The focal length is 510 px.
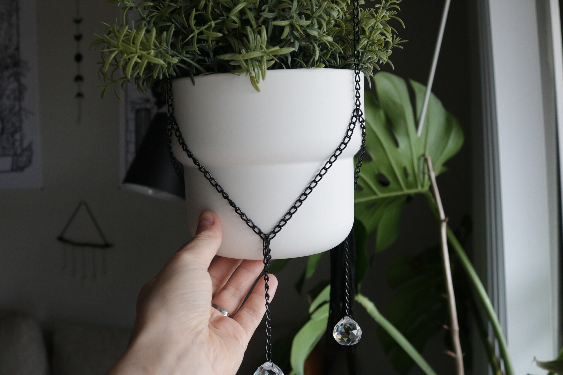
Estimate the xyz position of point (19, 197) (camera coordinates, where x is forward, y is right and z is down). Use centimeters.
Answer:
(212, -112, 4)

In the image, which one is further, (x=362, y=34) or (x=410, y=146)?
(x=410, y=146)

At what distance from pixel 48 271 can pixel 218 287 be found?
175 centimetres

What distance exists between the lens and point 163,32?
40cm

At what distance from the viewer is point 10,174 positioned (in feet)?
6.92

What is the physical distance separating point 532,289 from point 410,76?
85 centimetres

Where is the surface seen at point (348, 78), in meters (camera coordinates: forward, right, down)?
(0.42, 0.05, -0.09)

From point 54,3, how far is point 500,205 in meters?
1.83

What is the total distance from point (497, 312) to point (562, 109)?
1.44ft

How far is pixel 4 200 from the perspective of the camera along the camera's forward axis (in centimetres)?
213

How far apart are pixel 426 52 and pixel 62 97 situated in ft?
4.64

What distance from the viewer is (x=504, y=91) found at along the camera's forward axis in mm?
1069

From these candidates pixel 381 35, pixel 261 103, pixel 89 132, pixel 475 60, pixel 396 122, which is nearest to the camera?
pixel 261 103

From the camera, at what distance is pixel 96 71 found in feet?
6.58

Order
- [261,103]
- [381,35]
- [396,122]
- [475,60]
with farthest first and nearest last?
[475,60] > [396,122] > [381,35] > [261,103]

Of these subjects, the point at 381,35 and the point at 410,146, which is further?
the point at 410,146

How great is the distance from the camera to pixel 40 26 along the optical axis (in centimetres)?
201

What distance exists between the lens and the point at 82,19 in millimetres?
1979

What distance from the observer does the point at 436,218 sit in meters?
0.96

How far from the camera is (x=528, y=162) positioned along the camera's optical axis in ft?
3.58

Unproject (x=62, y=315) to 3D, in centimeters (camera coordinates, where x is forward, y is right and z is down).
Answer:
(214, -93, 54)

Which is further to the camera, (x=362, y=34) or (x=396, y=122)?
(x=396, y=122)

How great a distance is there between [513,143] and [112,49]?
3.07 ft
